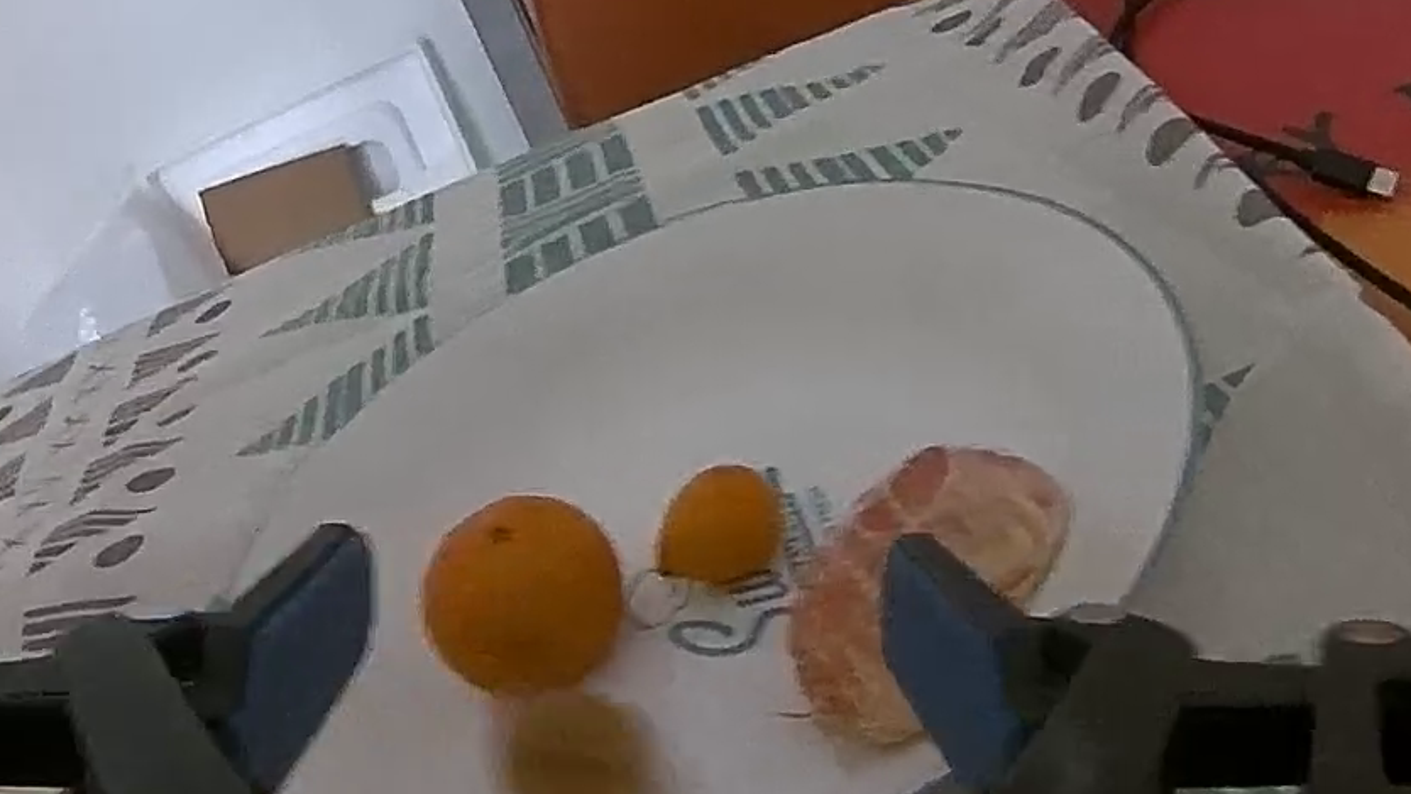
<question>How much is the distance from the smaller orange fruit located at (719, 534) to the white plate located at (833, 334)? (Unit: centimeters) A rough figure will do. Just the number.</question>
<answer>7</answer>
<question>narrower than 5 cm, the smaller orange fruit located at (719, 534)? Yes or no?</question>
<answer>yes</answer>
<question>Does the white plate or the smaller orange fruit located at (719, 534) sit farther from the camera?</question>
<answer>white plate</answer>
